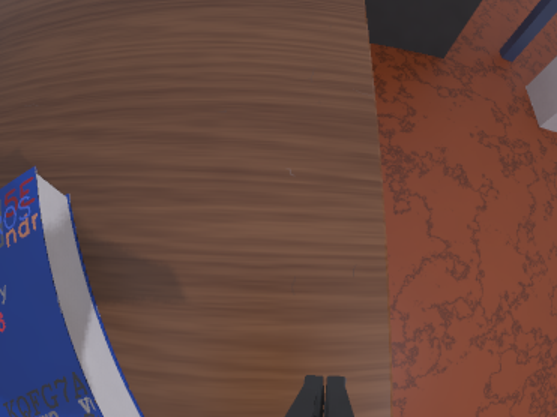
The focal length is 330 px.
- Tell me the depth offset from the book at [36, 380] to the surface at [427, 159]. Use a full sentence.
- Measured from the camera, the surface at [427, 159] sits behind the book at [36, 380] by 36.9 inches.
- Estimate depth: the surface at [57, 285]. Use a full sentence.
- The surface at [57, 285] has a depth from the camera of 4.6 inches.
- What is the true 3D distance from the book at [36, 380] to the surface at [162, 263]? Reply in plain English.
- Straight-line distance, the book at [36, 380] to the surface at [162, 263]: 3.2 inches.
